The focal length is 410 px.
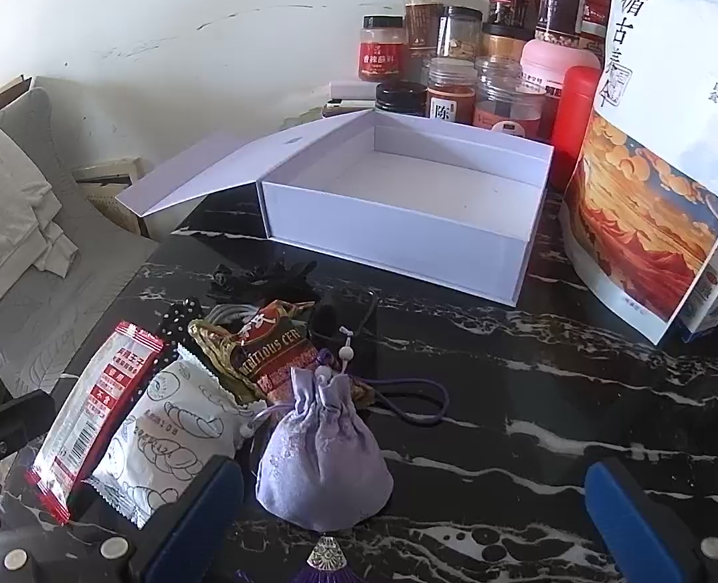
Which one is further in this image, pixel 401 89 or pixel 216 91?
pixel 216 91

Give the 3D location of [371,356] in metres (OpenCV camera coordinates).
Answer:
(0.008, 0.043, 0.270)

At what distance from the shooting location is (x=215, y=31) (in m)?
0.63

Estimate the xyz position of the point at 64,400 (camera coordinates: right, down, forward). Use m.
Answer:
(-0.230, 0.074, 0.248)

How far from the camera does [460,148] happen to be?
1.521ft

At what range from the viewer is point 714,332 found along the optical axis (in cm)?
26.6

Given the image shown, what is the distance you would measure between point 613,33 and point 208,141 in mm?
549

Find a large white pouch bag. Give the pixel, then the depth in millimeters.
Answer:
[678,144], 202 millimeters

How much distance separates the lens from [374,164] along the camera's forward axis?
1.584 feet

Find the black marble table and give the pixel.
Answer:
[551,411]

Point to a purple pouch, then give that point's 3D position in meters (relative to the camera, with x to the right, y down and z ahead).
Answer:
(323, 458), at (-0.017, 0.072, 0.168)

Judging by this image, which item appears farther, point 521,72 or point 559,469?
point 521,72

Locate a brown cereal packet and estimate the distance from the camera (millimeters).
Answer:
(276, 351), 199 millimeters

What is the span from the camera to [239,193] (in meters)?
0.46

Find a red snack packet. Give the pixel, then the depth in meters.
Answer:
[96,411], 0.217 meters

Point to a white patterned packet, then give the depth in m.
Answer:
(162, 438), 0.184 m

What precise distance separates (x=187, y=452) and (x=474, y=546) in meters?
0.15

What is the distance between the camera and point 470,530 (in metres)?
0.18

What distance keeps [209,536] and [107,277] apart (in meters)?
0.89

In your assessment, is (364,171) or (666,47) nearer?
(666,47)

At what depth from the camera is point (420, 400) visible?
0.24 metres

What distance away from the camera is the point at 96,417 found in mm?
214

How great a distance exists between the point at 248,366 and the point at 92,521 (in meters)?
0.15
